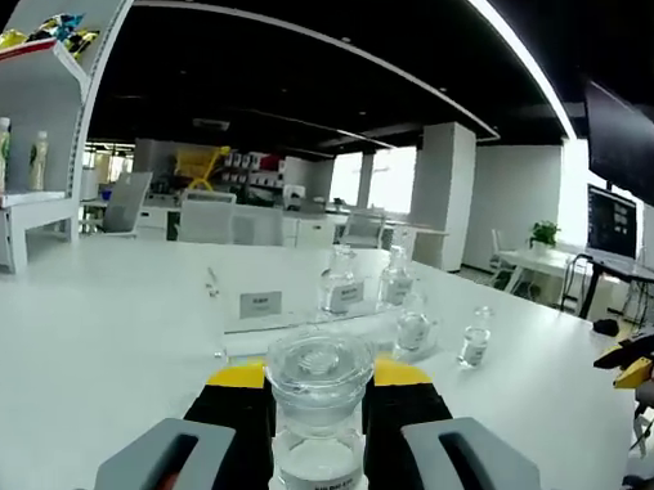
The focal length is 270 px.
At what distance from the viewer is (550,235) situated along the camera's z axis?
208.8cm

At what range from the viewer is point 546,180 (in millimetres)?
3446

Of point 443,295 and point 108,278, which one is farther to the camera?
point 443,295

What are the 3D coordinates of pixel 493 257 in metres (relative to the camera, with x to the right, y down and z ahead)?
(2.347, 0.216, 3.319)

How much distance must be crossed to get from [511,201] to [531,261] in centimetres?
300.7

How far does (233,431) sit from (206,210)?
106.4 centimetres

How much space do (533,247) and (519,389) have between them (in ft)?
8.866

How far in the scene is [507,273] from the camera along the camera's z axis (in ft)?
7.167

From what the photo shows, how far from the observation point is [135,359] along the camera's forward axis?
0.830ft

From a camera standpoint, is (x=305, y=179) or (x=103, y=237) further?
(x=305, y=179)

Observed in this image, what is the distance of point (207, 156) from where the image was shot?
2.311m

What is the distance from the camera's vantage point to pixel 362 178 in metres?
5.297

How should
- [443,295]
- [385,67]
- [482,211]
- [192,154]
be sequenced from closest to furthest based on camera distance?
1. [443,295]
2. [192,154]
3. [385,67]
4. [482,211]

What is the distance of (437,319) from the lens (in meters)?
0.535

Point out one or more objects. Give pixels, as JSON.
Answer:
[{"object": "clear glass stoppered reagent bottle", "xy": [318, 409]}, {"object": "small white label", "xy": [319, 479]}]

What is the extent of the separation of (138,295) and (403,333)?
471 mm

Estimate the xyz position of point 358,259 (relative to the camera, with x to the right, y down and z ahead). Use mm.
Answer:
(122, 55, 1050)

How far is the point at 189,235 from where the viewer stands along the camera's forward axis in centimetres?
96.0
